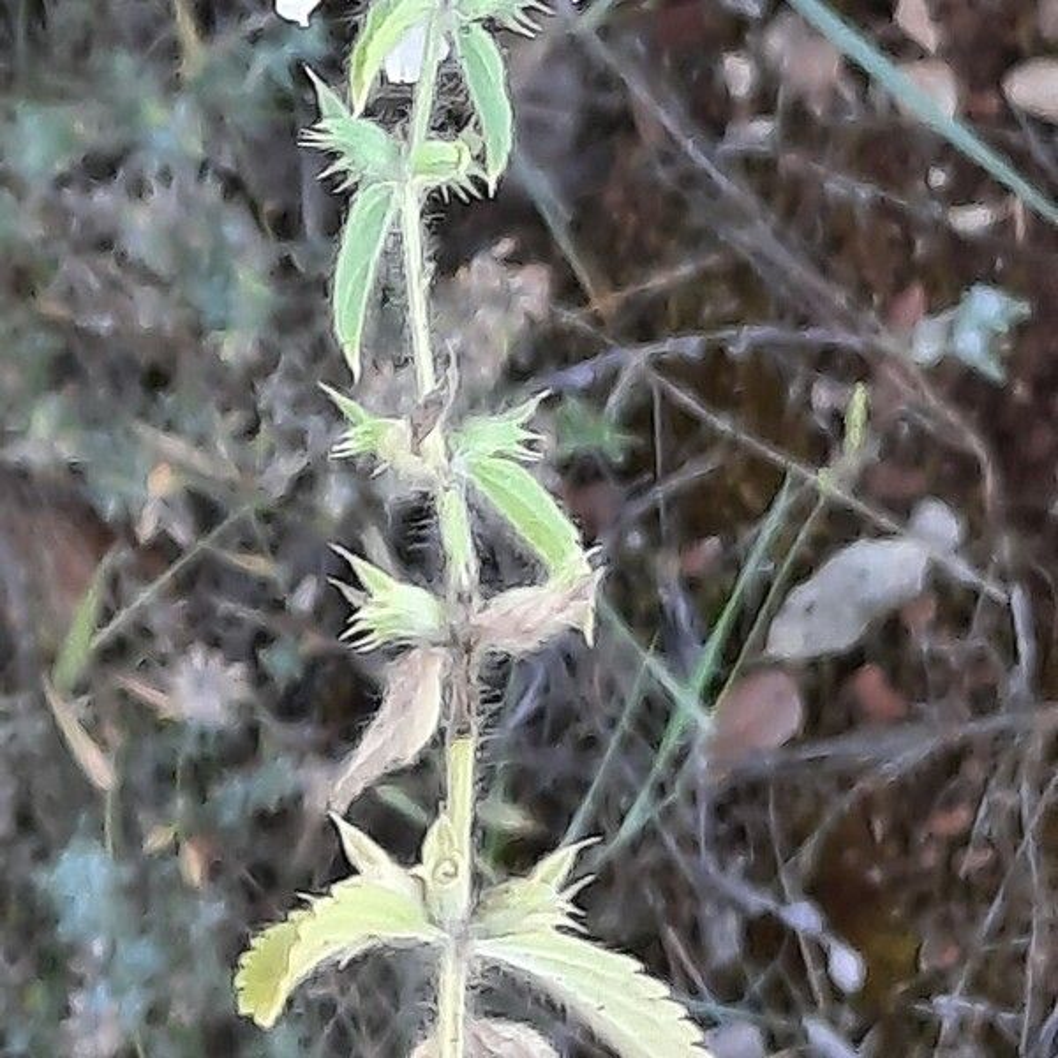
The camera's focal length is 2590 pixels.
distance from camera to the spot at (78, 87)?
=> About 13.4 inches.
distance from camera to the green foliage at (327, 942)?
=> About 10.4 inches.
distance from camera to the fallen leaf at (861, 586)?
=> About 14.1 inches.
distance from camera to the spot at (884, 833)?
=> About 14.2 inches.
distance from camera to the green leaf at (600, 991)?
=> About 10.6 inches.
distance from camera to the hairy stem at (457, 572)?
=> About 10.3 inches.
